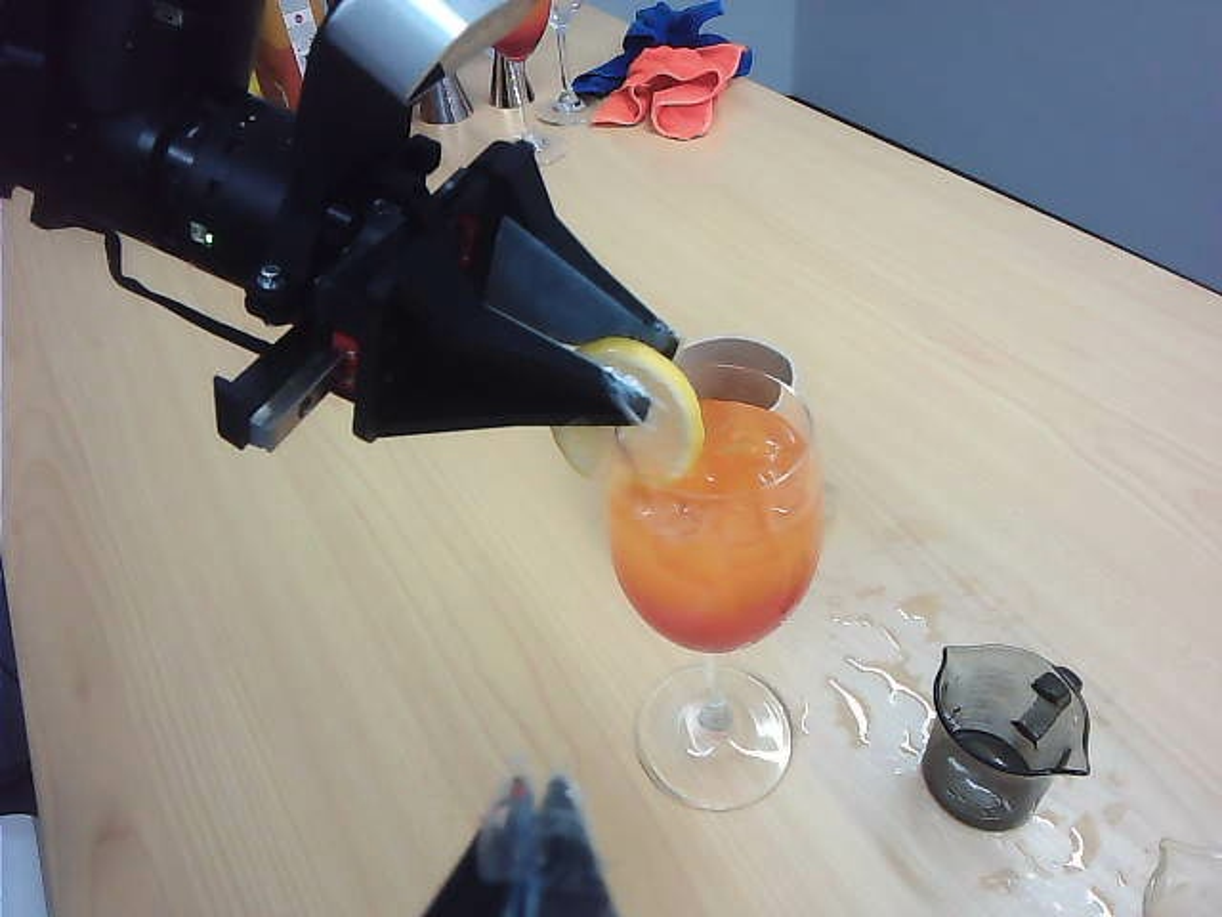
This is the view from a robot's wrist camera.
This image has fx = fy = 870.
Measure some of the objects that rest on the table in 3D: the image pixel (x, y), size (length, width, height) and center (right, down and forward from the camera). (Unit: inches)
1. wine glass: [715, 558]; [2.8, 2.7, 7.6]; [1.6, 2.5, 13.8] in
2. small dark glass pitcher: [1011, 721]; [2.3, 2.2, 2.4]; [6.5, 4.8, 14.6] in

